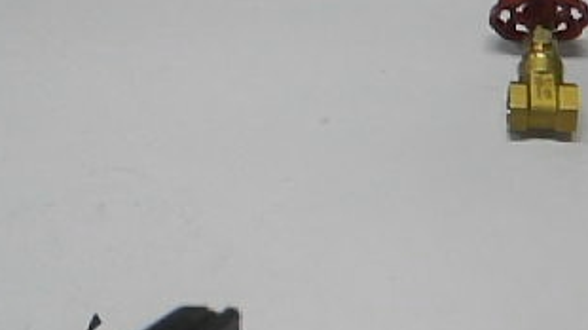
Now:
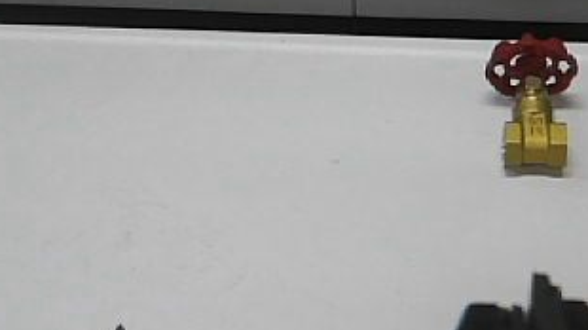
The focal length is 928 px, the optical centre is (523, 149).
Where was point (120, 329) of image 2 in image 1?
[96, 319]
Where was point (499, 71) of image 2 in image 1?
[505, 16]
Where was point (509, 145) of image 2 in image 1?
[514, 109]
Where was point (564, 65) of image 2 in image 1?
[576, 13]
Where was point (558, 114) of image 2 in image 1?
[569, 68]
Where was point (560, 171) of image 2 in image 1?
[569, 136]
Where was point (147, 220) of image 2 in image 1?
[122, 193]
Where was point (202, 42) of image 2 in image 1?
out of view
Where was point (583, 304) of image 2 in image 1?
on the gripper
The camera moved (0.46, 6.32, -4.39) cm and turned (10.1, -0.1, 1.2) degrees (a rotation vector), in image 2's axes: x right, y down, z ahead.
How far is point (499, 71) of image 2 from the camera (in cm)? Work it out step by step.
Same point in image 1: (505, 16)
Lens distortion: small
With the camera's turn undone = (505, 16) rotated by (-10.1, 0.1, -1.2) degrees = (506, 181)
Disparity in y = 181 - 71 = 110 px
Pixels from centre = 181 - 149 = 32 px
Depth = (focal length * move down - pixels from centre * move ahead) / disparity = (928 * 6.32 - 32 * (-4.39)) / 110 = (5864.96 - (-140.48)) / 110 = 6005.44 / 110 = 54.6 cm
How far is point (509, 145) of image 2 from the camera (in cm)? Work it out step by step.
Same point in image 1: (514, 109)
Lens distortion: small
With the camera's turn undone = (514, 109) rotated by (-10.1, 0.1, -1.2) degrees = (516, 274)
Disparity in y = 274 - 145 = 129 px
Pixels from centre = 274 - 149 = 125 px
Depth = (focal length * move down - pixels from centre * move ahead) / disparity = (928 * 6.32 - 125 * (-4.39)) / 129 = (5864.96 - (-548.75)) / 129 = 6413.71 / 129 = 49.7 cm
